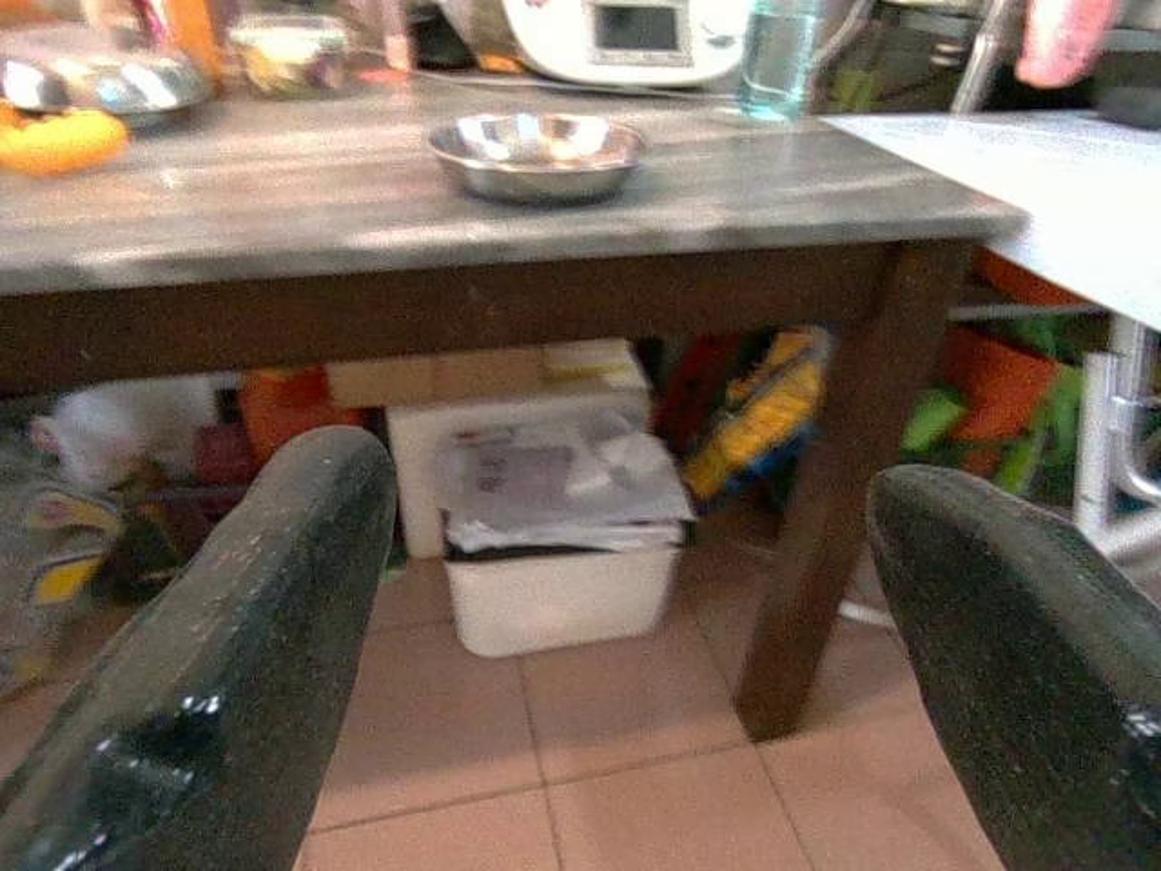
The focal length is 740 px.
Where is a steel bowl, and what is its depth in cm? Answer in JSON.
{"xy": [599, 149], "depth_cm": 54.9}
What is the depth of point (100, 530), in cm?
96.3
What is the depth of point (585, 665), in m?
1.045
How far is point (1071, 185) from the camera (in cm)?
58.5
